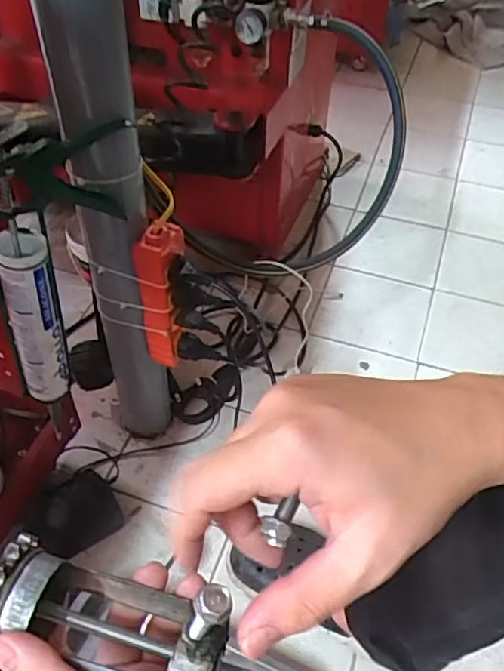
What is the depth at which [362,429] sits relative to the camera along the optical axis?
21.2 cm

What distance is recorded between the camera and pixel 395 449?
212 mm

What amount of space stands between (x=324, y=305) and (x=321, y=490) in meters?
0.964

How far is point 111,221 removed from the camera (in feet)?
2.074

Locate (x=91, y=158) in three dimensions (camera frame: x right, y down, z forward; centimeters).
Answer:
(-15.7, -17.3, 59.3)

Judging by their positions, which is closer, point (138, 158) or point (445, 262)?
point (138, 158)

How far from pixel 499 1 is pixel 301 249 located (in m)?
1.669

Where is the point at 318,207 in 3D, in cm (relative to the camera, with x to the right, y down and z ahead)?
(15.2, -29.0, 138.5)

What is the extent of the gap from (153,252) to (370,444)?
0.492m

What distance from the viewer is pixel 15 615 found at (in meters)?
0.247

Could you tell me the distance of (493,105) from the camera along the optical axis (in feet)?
6.038

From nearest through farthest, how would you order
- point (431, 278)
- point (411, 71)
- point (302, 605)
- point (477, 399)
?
1. point (302, 605)
2. point (477, 399)
3. point (431, 278)
4. point (411, 71)

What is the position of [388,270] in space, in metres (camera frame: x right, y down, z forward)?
(0.281, -0.132, 1.242)

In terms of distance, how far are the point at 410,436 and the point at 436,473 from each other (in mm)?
17

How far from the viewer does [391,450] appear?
21.2 cm

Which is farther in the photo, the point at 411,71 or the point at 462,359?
the point at 411,71

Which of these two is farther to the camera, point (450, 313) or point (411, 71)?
point (411, 71)

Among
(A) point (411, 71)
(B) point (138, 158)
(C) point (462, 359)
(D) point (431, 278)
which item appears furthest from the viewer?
(A) point (411, 71)

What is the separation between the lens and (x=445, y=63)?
6.802 feet

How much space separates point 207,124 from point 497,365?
0.649 metres

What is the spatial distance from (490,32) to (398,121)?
1570mm

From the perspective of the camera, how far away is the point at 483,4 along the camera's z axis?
2275mm

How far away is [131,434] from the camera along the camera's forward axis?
3.094ft
